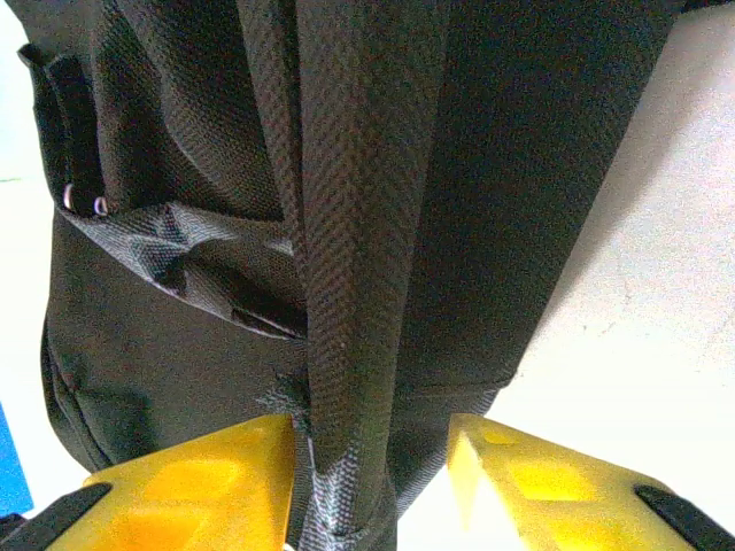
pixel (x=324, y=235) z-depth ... 0.071 m.
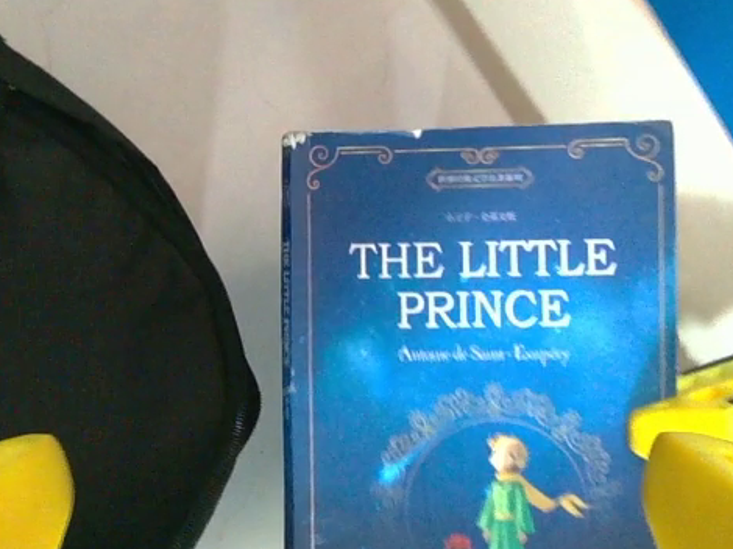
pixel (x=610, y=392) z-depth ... 0.235 m.
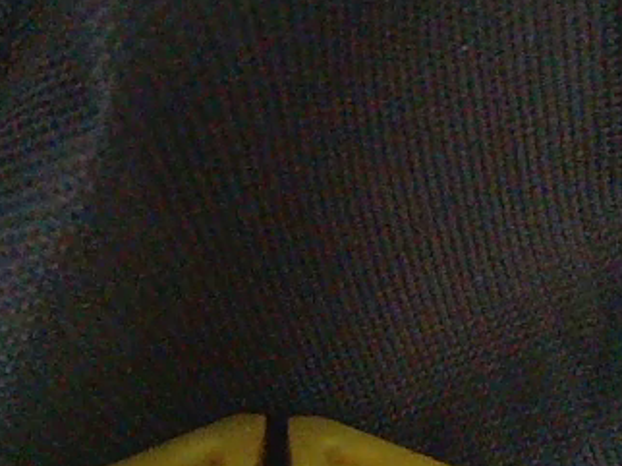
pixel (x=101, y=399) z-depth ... 0.081 m.
